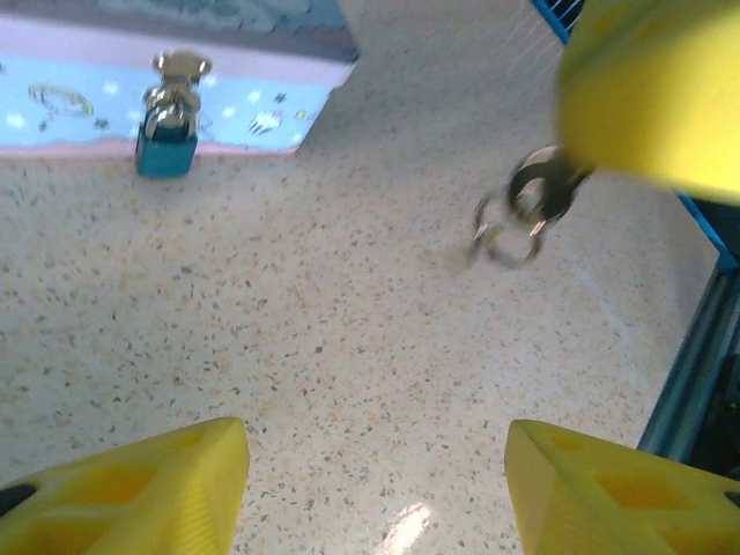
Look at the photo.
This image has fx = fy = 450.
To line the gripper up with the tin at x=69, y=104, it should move 123mm to the left and 53mm up.
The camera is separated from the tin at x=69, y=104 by 177mm.
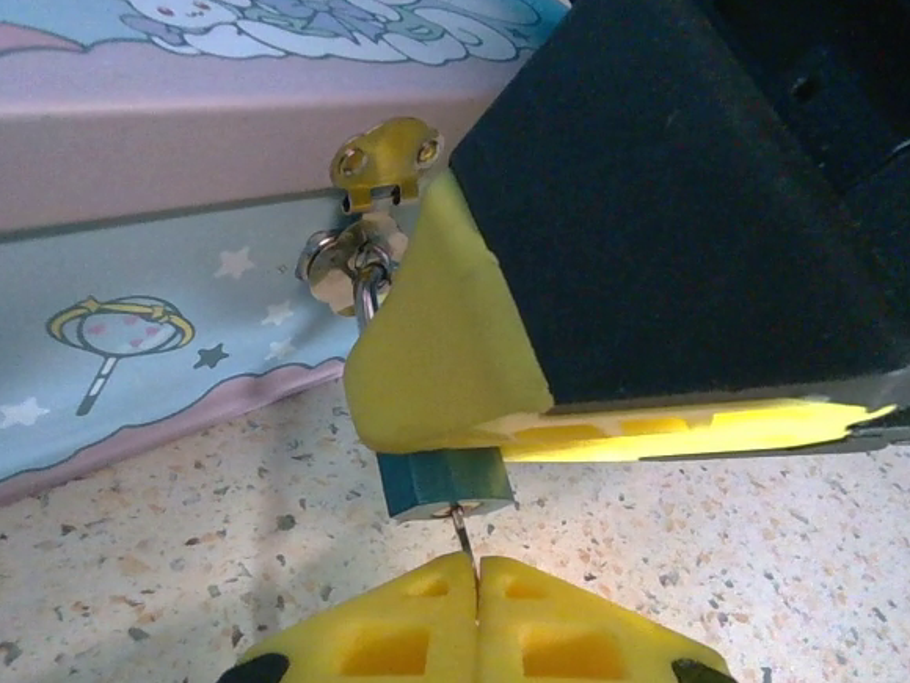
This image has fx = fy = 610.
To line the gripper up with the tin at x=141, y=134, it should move 38mm to the left and 65mm up.
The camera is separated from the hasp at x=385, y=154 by 96mm.
